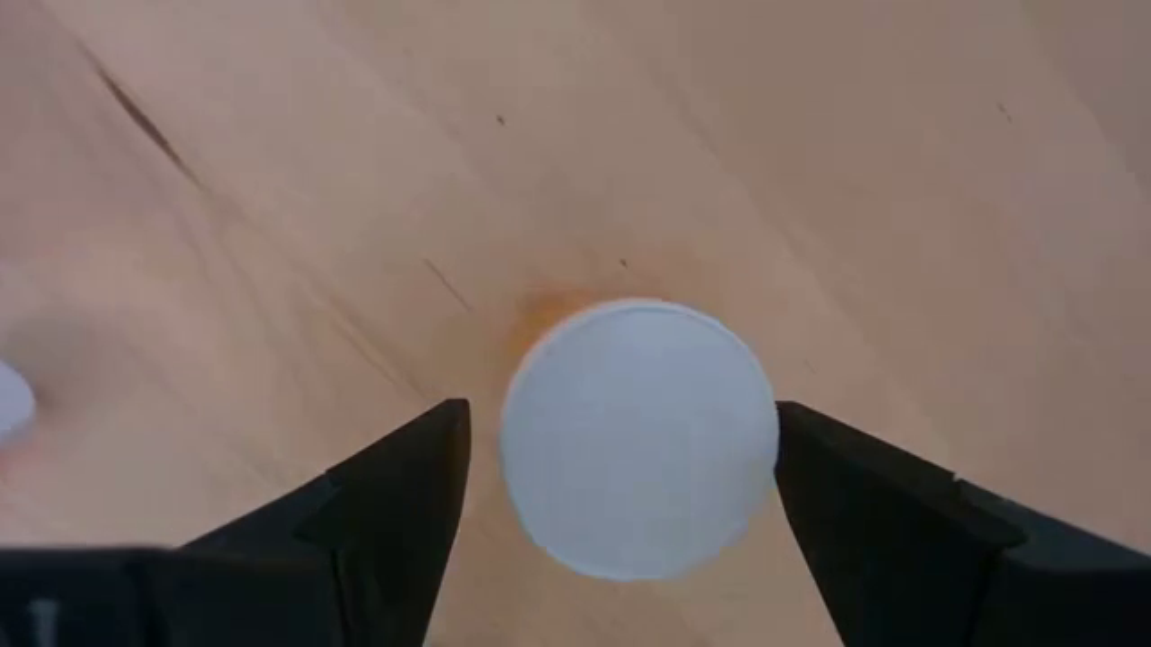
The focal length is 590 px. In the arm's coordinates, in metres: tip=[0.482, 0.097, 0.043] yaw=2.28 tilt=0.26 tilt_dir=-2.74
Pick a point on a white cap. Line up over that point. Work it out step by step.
White cap: pixel (641, 430)
Going straight down, the gripper lands at: (628, 420)
Error right in the picture ≈ -0.001 m
Error up in the picture ≈ 0.003 m
Picture right, in the arm's axes = (cos(yaw), sin(yaw)) = (cos(2.28), sin(2.28)) = (-0.651, 0.759)
Picture up, in the arm's axes = (-sin(yaw), cos(yaw)) = (-0.759, -0.651)
Move = error right · picture right + error up · picture up = -0.001 · (-0.651, 0.759) + 0.003 · (-0.759, -0.651) = (-0.002, -0.003) m
New position = tip + move = (0.482, 0.097) + (-0.002, -0.003) = (0.480, 0.094) m
Distance to move = √((-0.002)² + (-0.003)²) = 0.004 m
Lined up before the move (within 0.02 m)? 0.004 < 0.02, so yes
